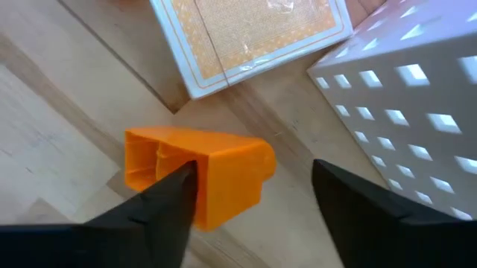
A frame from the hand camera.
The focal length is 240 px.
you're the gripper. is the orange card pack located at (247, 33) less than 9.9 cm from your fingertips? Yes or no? yes
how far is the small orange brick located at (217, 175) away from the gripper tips Estimated at 2.5 cm.
